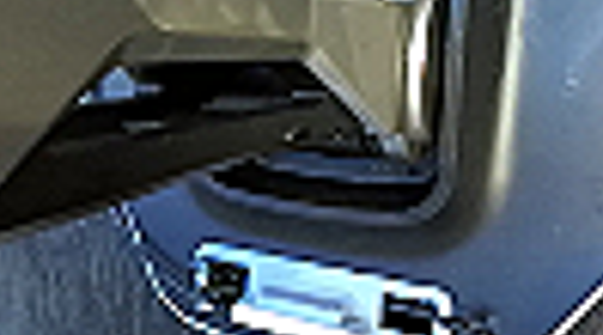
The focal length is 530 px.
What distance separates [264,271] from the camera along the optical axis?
45.5cm

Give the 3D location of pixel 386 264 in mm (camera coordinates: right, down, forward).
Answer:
(66, 75, 412)

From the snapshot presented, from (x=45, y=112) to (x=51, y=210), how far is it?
3.0 centimetres

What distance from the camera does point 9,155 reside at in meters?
0.113

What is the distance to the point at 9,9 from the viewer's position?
0.358 ft

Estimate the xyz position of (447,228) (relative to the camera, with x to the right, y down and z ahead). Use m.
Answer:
(0.106, 0.044, 0.390)

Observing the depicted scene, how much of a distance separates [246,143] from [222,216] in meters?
0.262

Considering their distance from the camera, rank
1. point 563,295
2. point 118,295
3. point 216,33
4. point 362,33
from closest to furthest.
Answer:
point 216,33 < point 362,33 < point 563,295 < point 118,295

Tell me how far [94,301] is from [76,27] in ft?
3.368

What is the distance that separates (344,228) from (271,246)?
70mm

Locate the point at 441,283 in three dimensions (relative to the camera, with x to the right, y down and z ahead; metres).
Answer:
(0.104, 0.086, 0.397)

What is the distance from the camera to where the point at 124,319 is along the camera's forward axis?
1025 millimetres

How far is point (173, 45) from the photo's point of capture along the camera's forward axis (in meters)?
0.160

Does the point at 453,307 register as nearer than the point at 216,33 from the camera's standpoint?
No

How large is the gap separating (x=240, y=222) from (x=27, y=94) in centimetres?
35.4

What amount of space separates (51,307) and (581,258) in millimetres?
1040

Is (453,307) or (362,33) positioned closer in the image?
(362,33)

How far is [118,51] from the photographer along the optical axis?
140mm

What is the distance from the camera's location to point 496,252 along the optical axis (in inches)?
14.90

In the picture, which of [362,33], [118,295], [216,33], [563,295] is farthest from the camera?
[118,295]

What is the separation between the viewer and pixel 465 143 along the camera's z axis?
375 mm

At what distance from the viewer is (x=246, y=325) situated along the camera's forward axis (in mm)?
461

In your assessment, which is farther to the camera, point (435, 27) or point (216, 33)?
point (435, 27)
